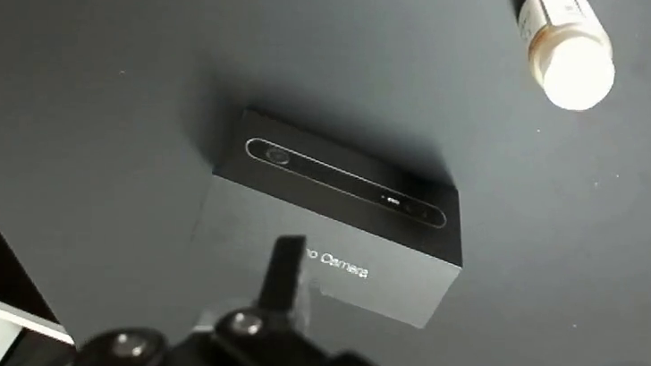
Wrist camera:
- What's the range from the camera to the surface at (569,88)? Answer in cm. Roughly is fine.
- Seen from the camera, the surface at (569,88) lies at a depth of 39 centimeters.
- Depth estimate for the surface at (641,234), please. Answer in cm. Roughly is fine.
- Along the camera's viewing axis, the surface at (641,234) is 58 centimeters out.
- The surface at (134,176) vs the surface at (376,4): is the first one nearer the camera? Write 1 for yes and 0 for no.
- 0
- Is the surface at (645,25) located more distant from the camera compared to the surface at (415,122)? Write 1 for yes and 0 for no.
- 0
- Is it more than 25 centimeters from the camera to the surface at (356,70)? Write 1 for yes and 0 for no.
- 1
